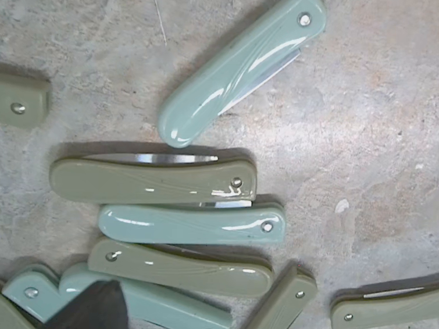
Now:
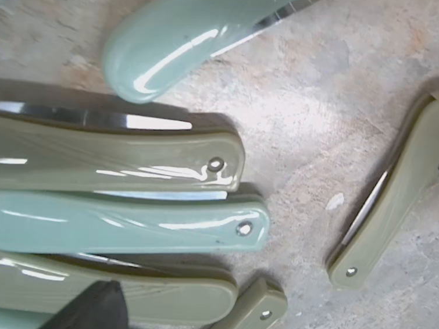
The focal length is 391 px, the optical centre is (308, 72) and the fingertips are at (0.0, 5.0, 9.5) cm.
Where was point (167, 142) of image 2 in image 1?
[203, 169]
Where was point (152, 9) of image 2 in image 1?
[180, 90]
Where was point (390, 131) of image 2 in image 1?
[374, 148]
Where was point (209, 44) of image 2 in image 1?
[216, 105]
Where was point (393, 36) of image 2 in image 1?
[355, 78]
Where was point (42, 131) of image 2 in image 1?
[131, 169]
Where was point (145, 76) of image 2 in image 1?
[179, 130]
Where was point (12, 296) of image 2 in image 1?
[128, 270]
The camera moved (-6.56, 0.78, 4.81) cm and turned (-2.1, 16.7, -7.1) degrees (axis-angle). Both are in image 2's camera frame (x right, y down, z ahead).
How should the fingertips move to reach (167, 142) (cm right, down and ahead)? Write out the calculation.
In image 1: (203, 169)
Lens distortion: small
With the camera's turn undone = (203, 169) rotated by (2.1, -16.7, 7.1) degrees = (55, 143)
Shift in x = 55 - 167 = -112 px
Pixels from centre = 55 - 308 = -253 px
Depth = (focal length · move right - pixels from centre · move ahead) / shift = (391 · (-6.56) - (-253) · 4.81) / (-112) = (-2564.96 - (-1216.93)) / (-112) = -1348.03 / (-112) = 12.0 cm
Right of the camera ≈ -4.3 cm
Down from the camera ≈ 2.0 cm
Offset = (right, down, depth) - fingertips = (-4.3, 2.0, 12.0) - (0.0, 5.0, 9.5) = (-4.3, -3.0, 2.5) cm
Is that point where the fingertips would close? no
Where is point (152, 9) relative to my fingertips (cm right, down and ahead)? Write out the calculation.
In image 1: (180, 90)
Lens distortion: small
With the camera's turn undone = (180, 90) rotated by (2.1, -16.7, 7.1) degrees = (36, 51)
Shift in x = 36 - 152 = -116 px
Pixels from centre = 36 - 308 = -272 px
Depth = (focal length · move right - pixels from centre · move ahead) / shift = (391 · (-6.56) - (-272) · 4.81) / (-116) = (-2564.96 - (-1308.32)) / (-116) = -1256.64 / (-116) = 10.8 cm
Right of the camera = (x - centre x) · depth / focal length = (152 - 308) · 10.8 / 391 = -4.3 cm
Down from the camera = (y - centre y) · depth / focal length = (9 - 72) · 10.8 / 391 = -1.7 cm
Offset = (right, down, depth) - fingertips = (-4.3, -1.7, 10.8) - (0.0, 5.0, 9.5) = (-4.3, -6.7, 1.3) cm
Is that point where the fingertips would close? no
